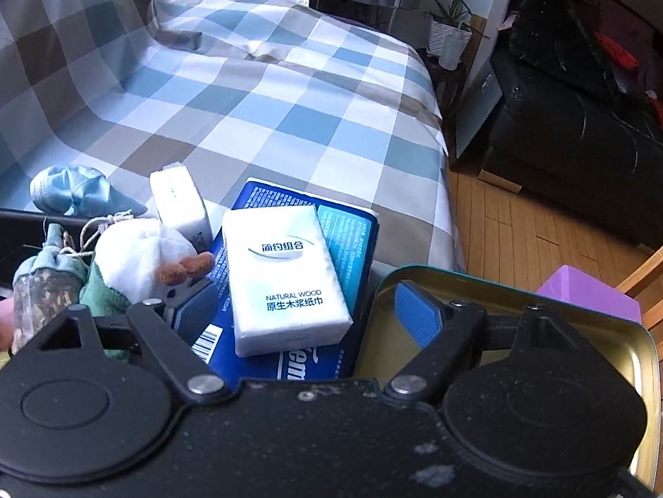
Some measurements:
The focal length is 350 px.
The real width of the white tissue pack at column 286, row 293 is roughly 1.9 in.
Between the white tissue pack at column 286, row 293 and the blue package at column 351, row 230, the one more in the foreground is the white tissue pack.
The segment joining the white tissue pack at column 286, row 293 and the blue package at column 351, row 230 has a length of 3.2 in.
